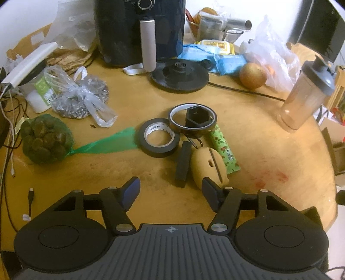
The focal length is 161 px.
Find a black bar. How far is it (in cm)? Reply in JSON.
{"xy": [183, 163], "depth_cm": 22.3}
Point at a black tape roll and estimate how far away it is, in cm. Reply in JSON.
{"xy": [158, 140], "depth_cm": 26.5}
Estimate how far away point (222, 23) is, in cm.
34.3
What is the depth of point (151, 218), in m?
0.20
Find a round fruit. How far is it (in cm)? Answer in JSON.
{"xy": [252, 75], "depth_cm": 32.6}
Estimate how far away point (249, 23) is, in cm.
28.8
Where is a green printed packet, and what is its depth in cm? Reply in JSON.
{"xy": [224, 148], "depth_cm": 24.9}
